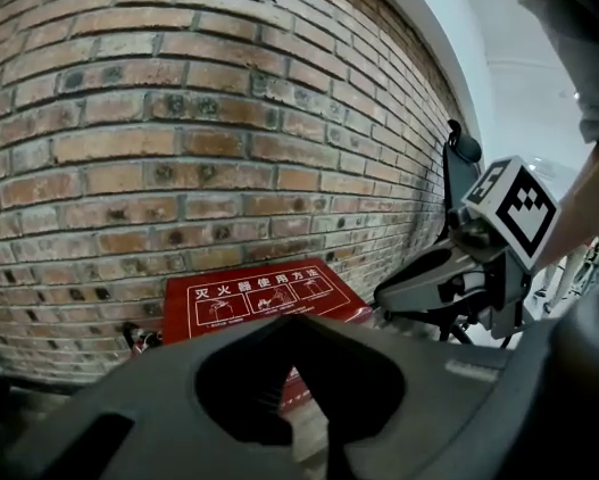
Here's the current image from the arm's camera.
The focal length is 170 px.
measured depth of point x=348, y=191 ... 48.9 centimeters.
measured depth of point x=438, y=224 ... 125.9 centimeters.
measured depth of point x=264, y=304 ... 28.3 centimeters.
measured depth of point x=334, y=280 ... 38.1 centimeters.
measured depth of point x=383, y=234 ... 71.9 centimeters.
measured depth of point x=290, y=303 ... 29.6 centimeters.
